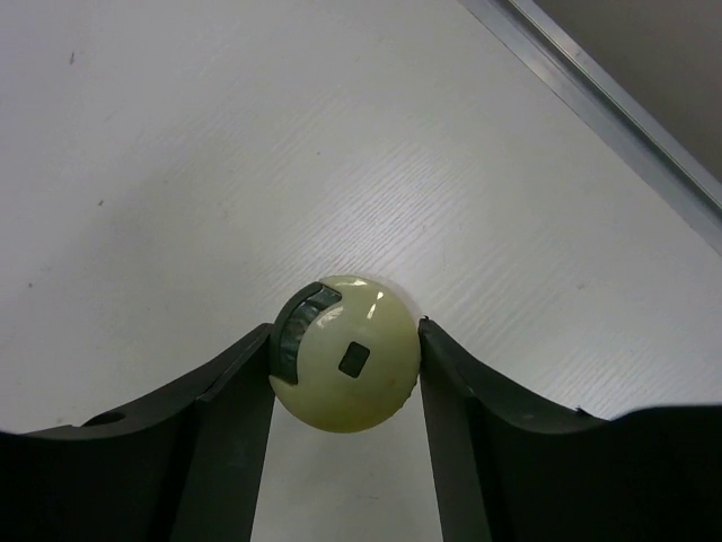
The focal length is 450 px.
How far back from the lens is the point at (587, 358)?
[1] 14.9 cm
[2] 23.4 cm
[2] 23.4 cm
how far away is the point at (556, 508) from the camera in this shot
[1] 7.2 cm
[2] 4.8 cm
[2] 4.8 cm
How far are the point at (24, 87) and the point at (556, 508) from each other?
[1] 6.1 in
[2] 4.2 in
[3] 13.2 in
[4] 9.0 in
[3] 13.2 in
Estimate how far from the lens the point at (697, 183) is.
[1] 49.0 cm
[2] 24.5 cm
[2] 24.5 cm
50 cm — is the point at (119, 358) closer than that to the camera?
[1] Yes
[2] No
[1] Yes
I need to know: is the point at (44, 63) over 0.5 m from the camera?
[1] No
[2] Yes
[1] No
